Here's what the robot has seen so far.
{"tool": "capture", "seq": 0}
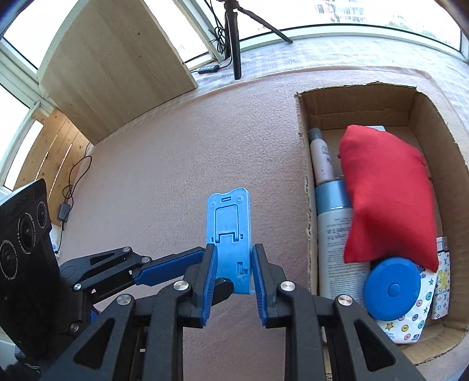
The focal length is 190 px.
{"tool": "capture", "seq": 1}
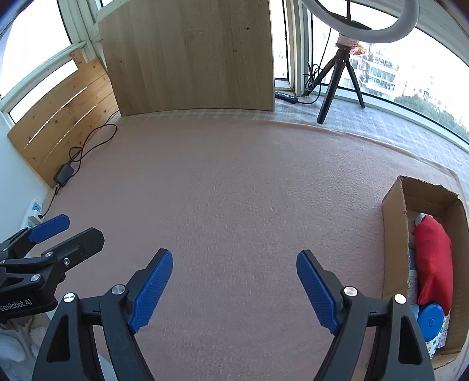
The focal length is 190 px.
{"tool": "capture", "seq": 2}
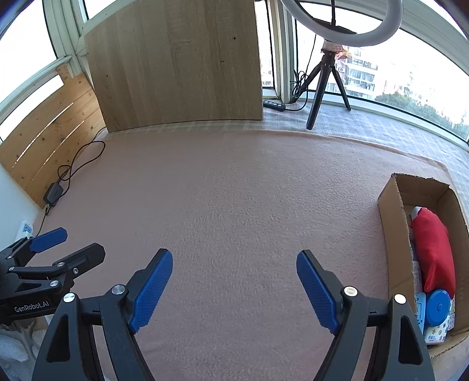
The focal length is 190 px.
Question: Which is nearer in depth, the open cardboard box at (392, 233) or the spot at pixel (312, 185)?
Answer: The open cardboard box at (392, 233).

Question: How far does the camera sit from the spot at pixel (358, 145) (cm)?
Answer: 33.7 cm.

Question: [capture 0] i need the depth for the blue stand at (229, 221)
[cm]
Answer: 13.4 cm.

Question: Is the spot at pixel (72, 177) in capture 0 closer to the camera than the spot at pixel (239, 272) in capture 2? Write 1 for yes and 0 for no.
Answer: 0

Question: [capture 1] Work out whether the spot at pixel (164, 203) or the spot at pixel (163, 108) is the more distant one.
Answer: The spot at pixel (163, 108).

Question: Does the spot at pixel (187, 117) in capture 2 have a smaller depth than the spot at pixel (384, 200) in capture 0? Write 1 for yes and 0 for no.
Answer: 0

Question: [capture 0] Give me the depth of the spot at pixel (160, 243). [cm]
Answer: 25.2 cm.

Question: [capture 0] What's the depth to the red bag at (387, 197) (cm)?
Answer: 9.7 cm.

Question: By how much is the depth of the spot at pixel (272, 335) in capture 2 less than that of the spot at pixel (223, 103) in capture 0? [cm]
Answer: 16.4 cm.

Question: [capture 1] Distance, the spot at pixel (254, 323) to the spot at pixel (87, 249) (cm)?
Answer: 18.5 cm.

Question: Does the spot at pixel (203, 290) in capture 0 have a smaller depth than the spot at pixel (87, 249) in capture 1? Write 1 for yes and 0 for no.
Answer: 1

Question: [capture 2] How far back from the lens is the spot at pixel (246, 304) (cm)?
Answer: 19.3 cm.

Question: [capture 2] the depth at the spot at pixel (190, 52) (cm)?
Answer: 35.2 cm.

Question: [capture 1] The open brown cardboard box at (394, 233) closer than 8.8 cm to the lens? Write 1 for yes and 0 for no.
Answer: 0

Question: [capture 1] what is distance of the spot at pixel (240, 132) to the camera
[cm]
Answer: 38.2 cm.

